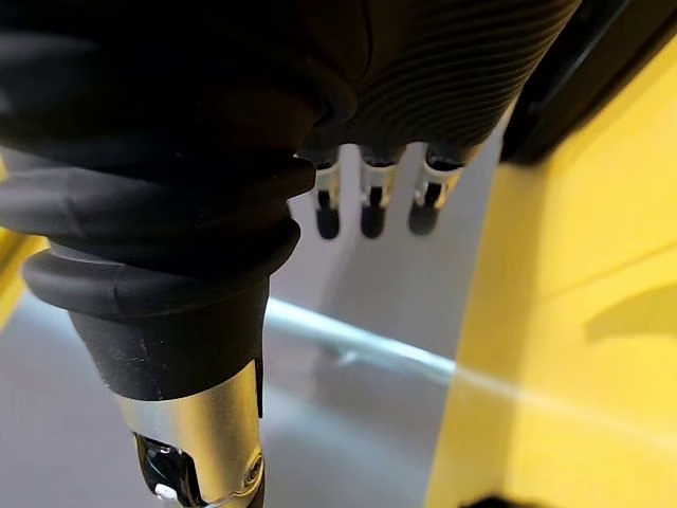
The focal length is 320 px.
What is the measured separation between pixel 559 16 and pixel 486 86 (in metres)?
0.017

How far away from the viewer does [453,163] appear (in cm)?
11.3

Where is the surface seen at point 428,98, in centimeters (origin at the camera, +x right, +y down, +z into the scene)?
(2.3, -4.0, 7.6)

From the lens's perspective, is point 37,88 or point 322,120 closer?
point 37,88

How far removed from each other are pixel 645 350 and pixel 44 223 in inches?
11.02

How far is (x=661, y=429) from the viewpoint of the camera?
0.170 meters

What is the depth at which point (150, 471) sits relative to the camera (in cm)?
8.2

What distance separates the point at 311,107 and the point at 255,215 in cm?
2.4

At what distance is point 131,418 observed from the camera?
78 mm

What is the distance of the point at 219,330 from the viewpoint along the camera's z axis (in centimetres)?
7.3

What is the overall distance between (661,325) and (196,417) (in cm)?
25.3

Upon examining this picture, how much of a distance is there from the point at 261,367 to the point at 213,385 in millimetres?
20

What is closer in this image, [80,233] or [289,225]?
[80,233]

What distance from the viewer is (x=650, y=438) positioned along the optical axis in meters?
0.172

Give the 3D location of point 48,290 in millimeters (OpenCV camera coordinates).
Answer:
(-51, 4, 58)

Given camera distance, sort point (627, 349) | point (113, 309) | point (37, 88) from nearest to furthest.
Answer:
1. point (37, 88)
2. point (113, 309)
3. point (627, 349)

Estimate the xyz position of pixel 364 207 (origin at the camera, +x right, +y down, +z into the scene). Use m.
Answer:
(0.019, -0.033, 0.179)

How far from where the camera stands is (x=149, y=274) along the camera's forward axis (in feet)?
0.191

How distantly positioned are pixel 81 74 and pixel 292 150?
35mm

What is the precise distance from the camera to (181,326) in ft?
0.221

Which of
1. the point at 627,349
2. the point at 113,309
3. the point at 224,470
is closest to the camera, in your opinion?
the point at 113,309

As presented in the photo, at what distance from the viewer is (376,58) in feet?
0.209

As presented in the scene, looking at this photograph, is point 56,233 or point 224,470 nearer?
point 56,233
